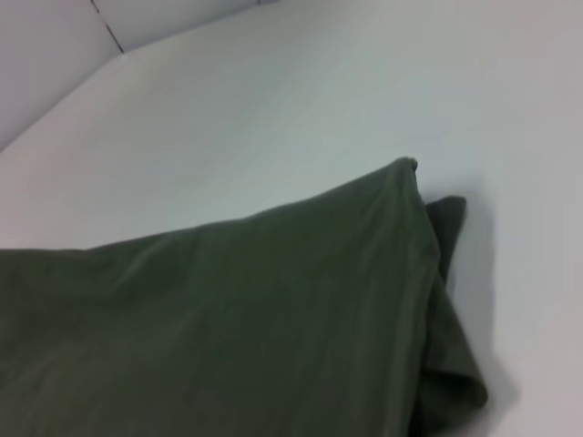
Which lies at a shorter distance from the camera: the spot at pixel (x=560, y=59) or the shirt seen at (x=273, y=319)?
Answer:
the shirt seen at (x=273, y=319)
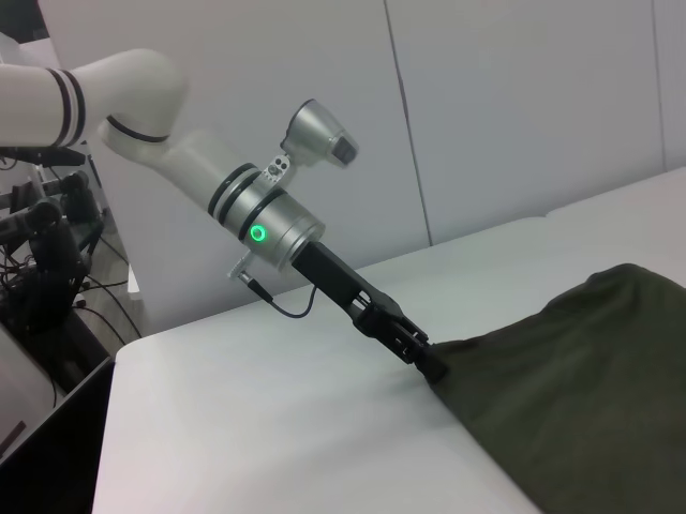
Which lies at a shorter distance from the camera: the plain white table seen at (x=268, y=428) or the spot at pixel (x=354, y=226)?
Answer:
the plain white table seen at (x=268, y=428)
